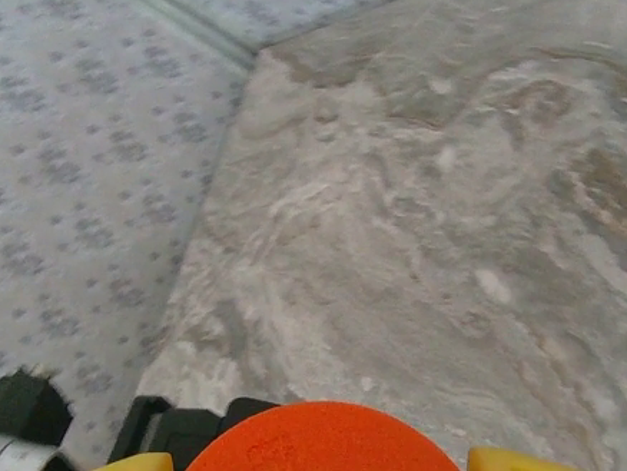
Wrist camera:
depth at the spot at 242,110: 711 millimetres
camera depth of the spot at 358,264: 441 millimetres
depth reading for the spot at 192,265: 663 millimetres
